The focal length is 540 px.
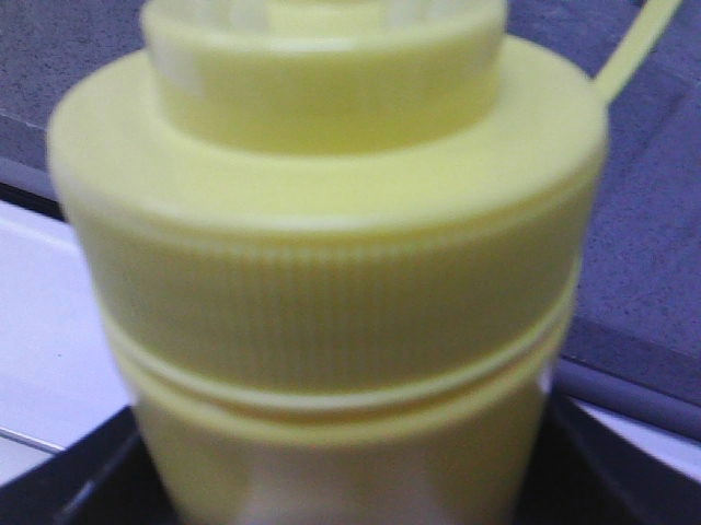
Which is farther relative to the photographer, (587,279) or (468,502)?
(587,279)

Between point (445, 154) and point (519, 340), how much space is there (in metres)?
0.10

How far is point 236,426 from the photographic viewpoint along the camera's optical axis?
64 mm

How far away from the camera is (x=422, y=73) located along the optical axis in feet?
0.21

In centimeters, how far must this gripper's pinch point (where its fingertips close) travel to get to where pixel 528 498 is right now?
5.2

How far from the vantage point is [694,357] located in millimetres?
328

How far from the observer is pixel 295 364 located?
46 millimetres

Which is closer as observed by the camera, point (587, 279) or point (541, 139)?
point (541, 139)

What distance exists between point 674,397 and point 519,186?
0.38 metres

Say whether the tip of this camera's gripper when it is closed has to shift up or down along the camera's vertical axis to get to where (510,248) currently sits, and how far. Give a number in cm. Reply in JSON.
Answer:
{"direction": "up", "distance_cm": 3.2}

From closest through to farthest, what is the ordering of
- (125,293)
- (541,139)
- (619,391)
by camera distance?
(125,293) → (541,139) → (619,391)

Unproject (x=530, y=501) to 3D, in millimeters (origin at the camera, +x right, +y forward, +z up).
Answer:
(23, 67, -31)

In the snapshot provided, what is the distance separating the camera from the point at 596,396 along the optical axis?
1.326 feet

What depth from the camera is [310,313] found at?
0.04m

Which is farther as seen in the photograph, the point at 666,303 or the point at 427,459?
the point at 666,303

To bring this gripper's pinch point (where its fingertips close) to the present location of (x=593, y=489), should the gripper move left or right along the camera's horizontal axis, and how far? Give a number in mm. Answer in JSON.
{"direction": "right", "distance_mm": 24}

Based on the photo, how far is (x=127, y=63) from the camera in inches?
4.33

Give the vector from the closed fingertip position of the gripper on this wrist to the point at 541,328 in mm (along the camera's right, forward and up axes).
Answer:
(61, 61, 6)

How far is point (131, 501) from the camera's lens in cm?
6.3

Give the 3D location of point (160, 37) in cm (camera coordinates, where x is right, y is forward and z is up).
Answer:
(-2.1, 6.1, 2.4)

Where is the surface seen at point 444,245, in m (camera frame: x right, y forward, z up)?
(0.009, 0.048, 0.000)

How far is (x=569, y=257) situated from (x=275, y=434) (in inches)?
5.36

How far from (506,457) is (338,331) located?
0.03 meters

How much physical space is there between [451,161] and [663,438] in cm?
42.0

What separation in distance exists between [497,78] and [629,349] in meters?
0.29

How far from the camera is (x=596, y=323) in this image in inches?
12.90

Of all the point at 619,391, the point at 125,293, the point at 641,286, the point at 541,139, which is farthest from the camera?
the point at 619,391
